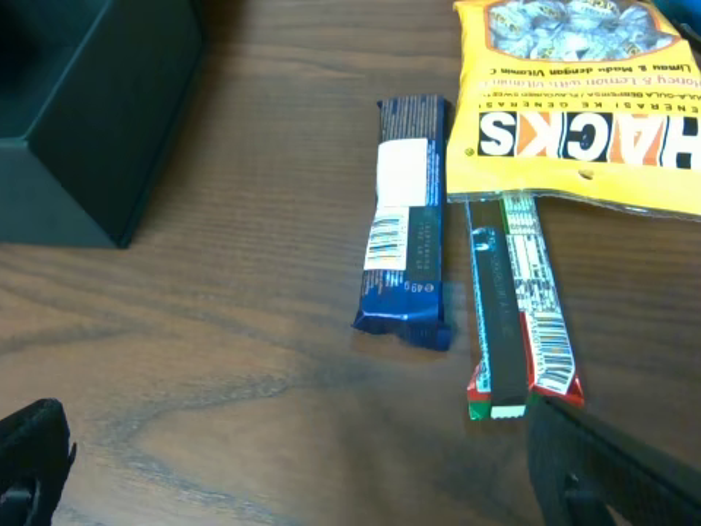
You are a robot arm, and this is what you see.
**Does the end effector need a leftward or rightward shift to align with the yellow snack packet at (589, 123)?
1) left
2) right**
2)

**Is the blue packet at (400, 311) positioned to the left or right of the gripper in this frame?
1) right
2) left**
1)

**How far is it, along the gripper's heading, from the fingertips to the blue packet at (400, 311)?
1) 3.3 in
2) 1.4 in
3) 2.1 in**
1)

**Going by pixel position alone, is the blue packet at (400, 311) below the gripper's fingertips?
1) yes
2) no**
2)

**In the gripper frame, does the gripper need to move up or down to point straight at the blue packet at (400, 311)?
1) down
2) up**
1)

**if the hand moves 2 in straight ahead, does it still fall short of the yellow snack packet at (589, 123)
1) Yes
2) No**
1)

